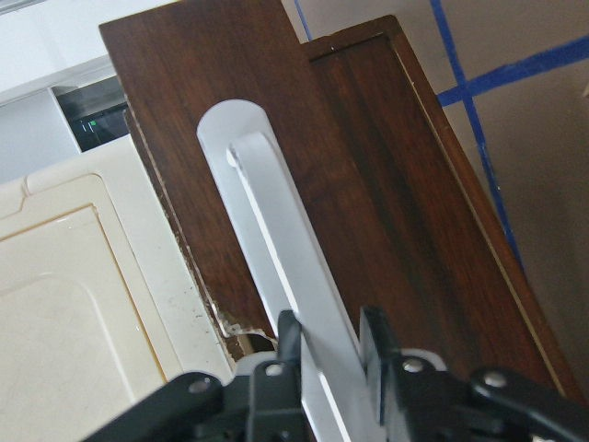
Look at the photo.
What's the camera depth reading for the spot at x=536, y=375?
29.1 cm.

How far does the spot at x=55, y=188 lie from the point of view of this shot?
27.7 cm.

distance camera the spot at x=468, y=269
29.6 cm.

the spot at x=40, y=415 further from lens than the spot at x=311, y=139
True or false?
True.

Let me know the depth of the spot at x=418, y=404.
8.7 cm.

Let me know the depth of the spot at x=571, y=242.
25.0 cm.

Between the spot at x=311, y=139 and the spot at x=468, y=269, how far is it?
17.3 cm.

